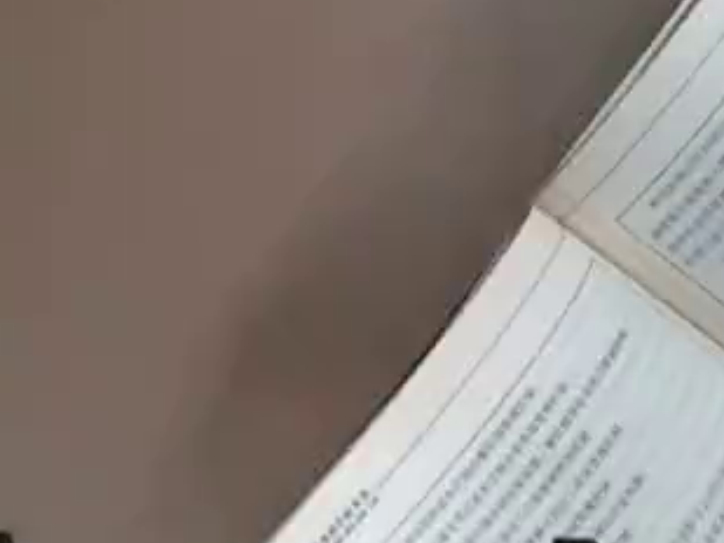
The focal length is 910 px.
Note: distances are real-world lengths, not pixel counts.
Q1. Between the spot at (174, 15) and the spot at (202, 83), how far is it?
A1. 2.5 centimetres

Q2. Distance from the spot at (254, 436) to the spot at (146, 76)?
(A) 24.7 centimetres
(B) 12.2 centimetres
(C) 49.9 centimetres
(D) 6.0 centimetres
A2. (B)

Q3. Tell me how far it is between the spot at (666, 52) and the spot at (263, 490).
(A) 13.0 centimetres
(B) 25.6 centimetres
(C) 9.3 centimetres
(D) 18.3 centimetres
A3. (D)

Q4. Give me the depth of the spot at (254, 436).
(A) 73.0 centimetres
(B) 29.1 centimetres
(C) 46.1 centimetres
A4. (B)

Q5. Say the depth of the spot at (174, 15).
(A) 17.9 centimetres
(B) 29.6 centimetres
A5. (B)

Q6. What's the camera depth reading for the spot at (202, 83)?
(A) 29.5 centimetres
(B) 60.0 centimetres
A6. (A)

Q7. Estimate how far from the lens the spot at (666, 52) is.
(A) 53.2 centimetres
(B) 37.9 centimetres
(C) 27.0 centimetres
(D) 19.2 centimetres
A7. (C)

